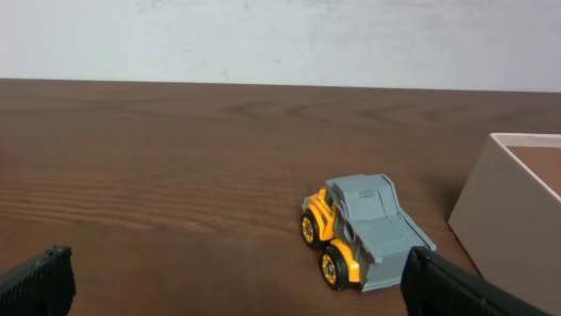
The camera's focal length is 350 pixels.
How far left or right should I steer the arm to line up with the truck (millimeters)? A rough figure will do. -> Right 92 mm.
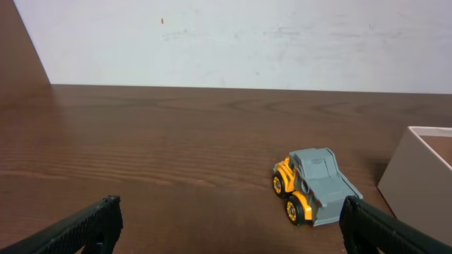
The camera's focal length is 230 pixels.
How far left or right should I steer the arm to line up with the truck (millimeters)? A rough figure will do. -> Right 93 mm.
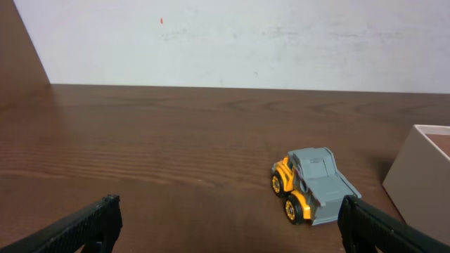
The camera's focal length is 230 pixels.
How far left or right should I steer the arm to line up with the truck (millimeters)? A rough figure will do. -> Right 92 mm.
